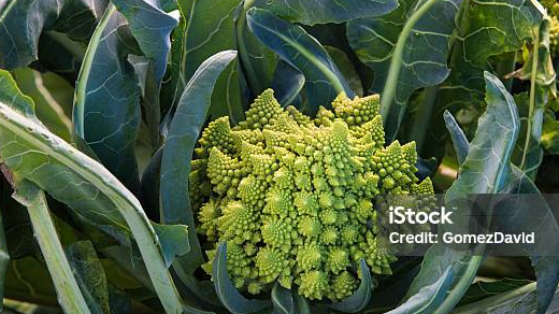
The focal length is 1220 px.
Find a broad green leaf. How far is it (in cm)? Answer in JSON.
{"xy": [464, 185], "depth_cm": 77.4}
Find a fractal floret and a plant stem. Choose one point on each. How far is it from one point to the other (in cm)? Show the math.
Fractal floret: pixel (299, 194), depth ≈ 80.6 cm
Plant stem: pixel (531, 101), depth ≈ 85.2 cm
Difference in the image plane ≈ 17.3 cm
Depth difference = 85.2 - 80.6 = 4.6 cm
Distance = √(difference in the image plane² + depth difference²) = √(17.3² + 4.6²) = 17.9 cm
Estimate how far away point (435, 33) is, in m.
0.886
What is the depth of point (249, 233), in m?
0.808
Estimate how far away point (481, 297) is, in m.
0.864
